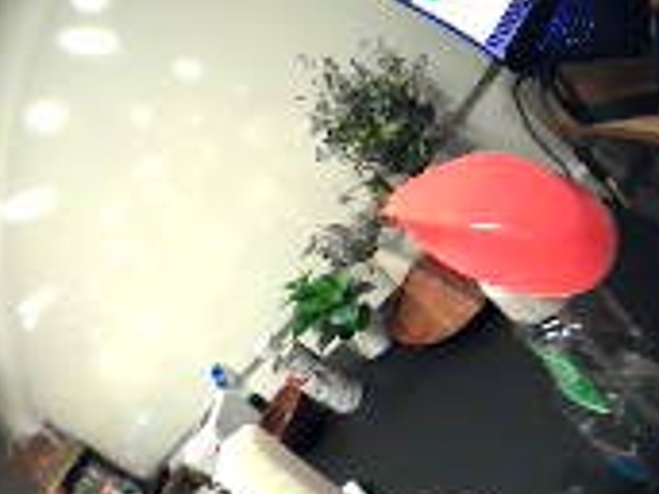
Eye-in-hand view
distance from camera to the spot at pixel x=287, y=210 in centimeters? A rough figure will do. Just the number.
73
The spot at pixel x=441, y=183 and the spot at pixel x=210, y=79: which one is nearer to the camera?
spot at pixel x=441, y=183
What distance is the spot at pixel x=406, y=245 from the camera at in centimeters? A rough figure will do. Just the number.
74
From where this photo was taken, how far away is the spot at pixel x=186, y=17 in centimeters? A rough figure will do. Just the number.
57
